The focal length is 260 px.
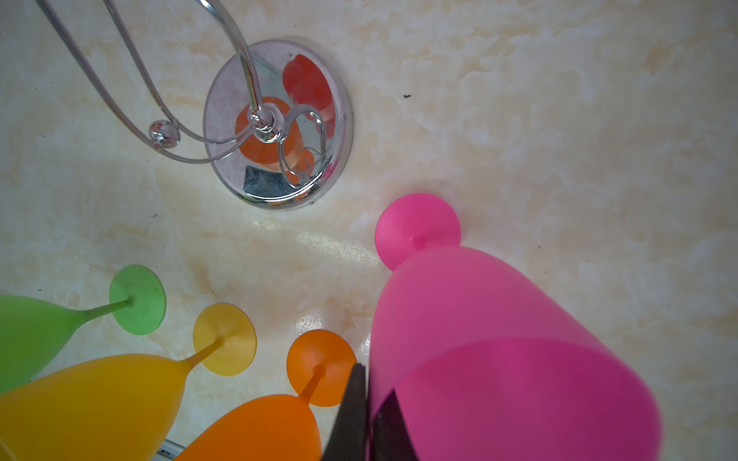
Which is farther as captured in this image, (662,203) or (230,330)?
(230,330)

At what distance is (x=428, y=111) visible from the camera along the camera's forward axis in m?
0.234

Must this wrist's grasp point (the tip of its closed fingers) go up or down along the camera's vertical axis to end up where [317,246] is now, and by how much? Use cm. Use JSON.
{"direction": "up", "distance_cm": 3.7}

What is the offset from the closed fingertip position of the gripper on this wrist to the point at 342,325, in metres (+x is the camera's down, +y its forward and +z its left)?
(0.037, 0.164, 0.023)

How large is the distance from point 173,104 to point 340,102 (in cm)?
18.8

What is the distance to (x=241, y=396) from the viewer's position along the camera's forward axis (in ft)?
0.919

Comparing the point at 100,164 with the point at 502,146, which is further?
the point at 100,164

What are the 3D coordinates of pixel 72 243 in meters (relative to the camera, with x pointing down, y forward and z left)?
(0.012, 0.304, 0.348)

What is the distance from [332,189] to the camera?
0.827 ft

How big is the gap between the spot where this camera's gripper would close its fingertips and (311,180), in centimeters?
17.6

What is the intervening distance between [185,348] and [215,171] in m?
0.190

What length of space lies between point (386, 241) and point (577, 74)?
20.7 centimetres

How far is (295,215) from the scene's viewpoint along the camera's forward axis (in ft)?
0.851

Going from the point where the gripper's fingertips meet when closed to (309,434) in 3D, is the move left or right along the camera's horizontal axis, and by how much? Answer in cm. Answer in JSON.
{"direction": "left", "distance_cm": 3.3}

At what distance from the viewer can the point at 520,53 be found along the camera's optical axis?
0.221 meters

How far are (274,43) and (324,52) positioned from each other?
0.148ft

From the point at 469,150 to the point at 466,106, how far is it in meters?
0.036

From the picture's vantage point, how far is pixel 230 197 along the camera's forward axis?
26.9 centimetres

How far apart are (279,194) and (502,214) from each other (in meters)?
0.202

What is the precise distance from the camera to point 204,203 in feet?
0.900

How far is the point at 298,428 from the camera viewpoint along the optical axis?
0.151 metres

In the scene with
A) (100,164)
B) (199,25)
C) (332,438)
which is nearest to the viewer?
(332,438)

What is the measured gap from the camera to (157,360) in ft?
0.639

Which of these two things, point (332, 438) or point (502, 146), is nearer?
point (332, 438)

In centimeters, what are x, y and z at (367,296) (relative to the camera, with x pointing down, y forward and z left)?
(5.9, 25.3, -0.1)

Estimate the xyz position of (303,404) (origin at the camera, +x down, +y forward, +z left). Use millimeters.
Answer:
(107, 171, 42)

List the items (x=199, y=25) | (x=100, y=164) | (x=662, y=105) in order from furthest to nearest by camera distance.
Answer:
(x=100, y=164), (x=199, y=25), (x=662, y=105)
